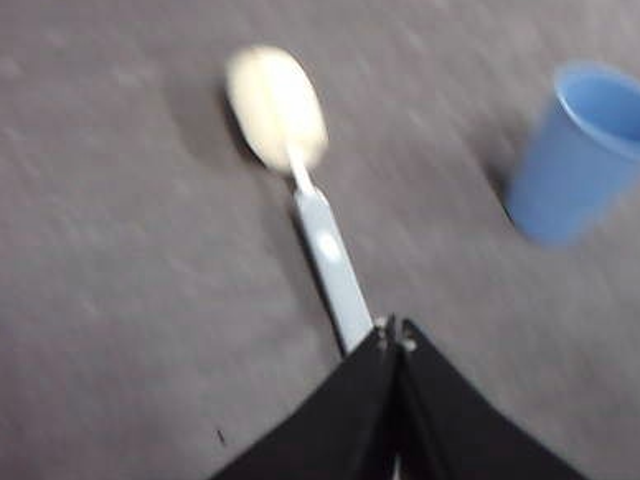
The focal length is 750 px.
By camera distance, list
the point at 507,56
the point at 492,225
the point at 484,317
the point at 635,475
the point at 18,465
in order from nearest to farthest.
the point at 18,465 < the point at 635,475 < the point at 484,317 < the point at 492,225 < the point at 507,56

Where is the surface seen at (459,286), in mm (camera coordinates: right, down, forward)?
(86, 29, 459)

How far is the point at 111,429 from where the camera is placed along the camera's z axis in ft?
1.170

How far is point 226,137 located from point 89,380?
0.186 meters

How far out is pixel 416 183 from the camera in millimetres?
509

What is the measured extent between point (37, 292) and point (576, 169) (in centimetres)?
30.8

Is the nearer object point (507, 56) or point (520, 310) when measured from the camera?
point (520, 310)

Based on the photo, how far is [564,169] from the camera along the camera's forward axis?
17.71 inches

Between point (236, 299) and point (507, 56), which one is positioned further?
point (507, 56)

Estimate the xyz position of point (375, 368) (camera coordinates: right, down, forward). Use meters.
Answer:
(0.008, 0.019, 0.110)

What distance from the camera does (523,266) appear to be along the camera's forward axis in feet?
1.588

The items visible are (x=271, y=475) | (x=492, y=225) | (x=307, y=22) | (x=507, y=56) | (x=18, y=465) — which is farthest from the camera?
(x=507, y=56)

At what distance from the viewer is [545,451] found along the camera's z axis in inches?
3.41

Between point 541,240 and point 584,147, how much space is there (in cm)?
9.2

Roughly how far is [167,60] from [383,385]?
456mm

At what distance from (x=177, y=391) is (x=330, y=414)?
0.956ft

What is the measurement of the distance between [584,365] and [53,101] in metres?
0.361

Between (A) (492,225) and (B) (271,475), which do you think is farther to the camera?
(A) (492,225)

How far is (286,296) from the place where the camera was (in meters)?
0.425

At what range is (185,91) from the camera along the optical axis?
510mm

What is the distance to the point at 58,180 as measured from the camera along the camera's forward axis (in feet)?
1.435

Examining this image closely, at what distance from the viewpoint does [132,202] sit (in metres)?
0.440

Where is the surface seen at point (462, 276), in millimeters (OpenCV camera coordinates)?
(89, 23, 465)
